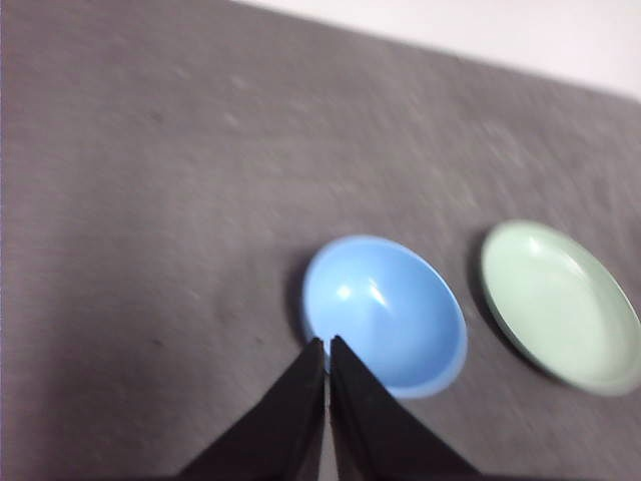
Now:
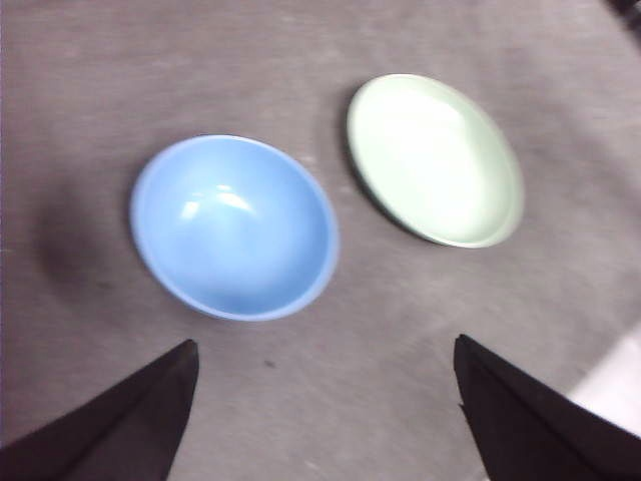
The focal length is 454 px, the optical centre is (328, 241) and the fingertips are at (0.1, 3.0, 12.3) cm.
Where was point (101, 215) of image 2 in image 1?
[270, 287]
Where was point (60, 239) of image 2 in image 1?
[236, 298]
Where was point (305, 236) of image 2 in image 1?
[436, 338]
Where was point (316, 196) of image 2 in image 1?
[452, 305]
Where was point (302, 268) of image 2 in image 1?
[429, 363]
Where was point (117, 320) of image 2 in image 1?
[262, 371]
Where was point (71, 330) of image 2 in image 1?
[227, 370]
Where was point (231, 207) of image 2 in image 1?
[375, 301]
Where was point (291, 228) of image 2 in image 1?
[424, 329]
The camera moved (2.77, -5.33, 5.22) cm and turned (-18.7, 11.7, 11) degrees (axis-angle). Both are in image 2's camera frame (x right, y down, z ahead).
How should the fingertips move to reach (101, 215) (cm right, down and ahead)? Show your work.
Match in image 1: (270, 287)
Lens distortion: small
Without the rotation = (270, 287) rotated by (18.7, -11.7, -11) degrees = (166, 156)
Shift in x = 166 − 101 = 65 px
Pixels from centre = 166 − 328 = -162 px
Depth = (focal length × move right − pixels from centre × move ahead) / shift = (454 × 2.77 − (-162) × 5.22) / 65 = (1257.58 − (-845.64)) / 65 = 2103.22 / 65 = 32.4 cm
Right of the camera ≈ -16.1 cm
Down from the camera ≈ -1.8 cm
From the fingertips = (right, down, depth) − fingertips = (-16.1, -1.8, 32.4) − (0.1, 3.0, 12.3) = (-16.2, -4.8, 20.1) cm
Between the fingers? no
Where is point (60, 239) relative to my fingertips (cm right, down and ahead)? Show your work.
Match in image 1: (236, 298)
Lens distortion: small
Without the rotation = (236, 298) rotated by (18.7, -11.7, -11) degrees = (132, 175)
Shift in x = 132 − 60 = 72 px
Pixels from centre = 132 − 328 = -196 px
Depth = (focal length × move right − pixels from centre × move ahead) / shift = (454 × 2.77 − (-196) × 5.22) / 72 = (1257.58 − (-1023.12)) / 72 = 2280.7 / 72 = 31.7 cm
Right of the camera ≈ -18.5 cm
Down from the camera ≈ -0.1 cm
From the fingertips = (right, down, depth) − fingertips = (-18.5, -0.1, 31.7) − (0.1, 3.0, 12.3) = (-18.6, -3.1, 19.4) cm
Between the fingers? no
